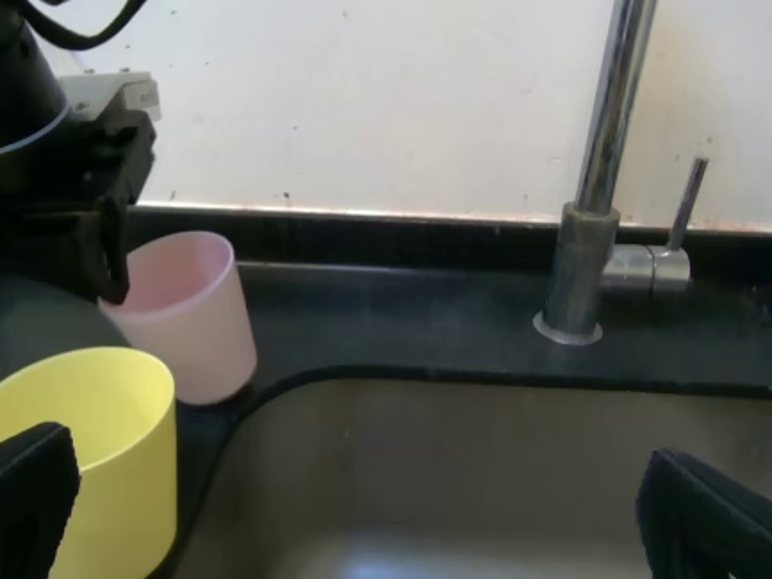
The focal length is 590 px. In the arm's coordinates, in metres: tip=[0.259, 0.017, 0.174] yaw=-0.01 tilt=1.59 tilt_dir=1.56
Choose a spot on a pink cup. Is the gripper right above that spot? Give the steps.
Pink cup: at (191, 314)
Where the gripper would land: below the picture
Offset right in the picture ≈ -0.090 m
Offset up in the picture ≈ 0.177 m
Picture right, in the arm's axes = (cos(yaw), sin(yaw)) = (cos(-0.01), sin(-0.01)) = (1.000, -0.010)
Picture up, in the arm's axes = (-sin(yaw), cos(yaw)) = (0.010, 1.000)
Move = offset right × picture right + offset up × picture up = -0.090 × (1.000, -0.010) + 0.177 × (0.010, 1.000) = (-0.088, 0.178) m
New position = tip + move = (0.259, 0.017) + (-0.088, 0.178) = (0.171, 0.195) m
Length of the move = √((-0.088)² + 0.178²) = 0.199 m
Lined up (within 0.02 m)? 0.199 ≥ 0.02, so no
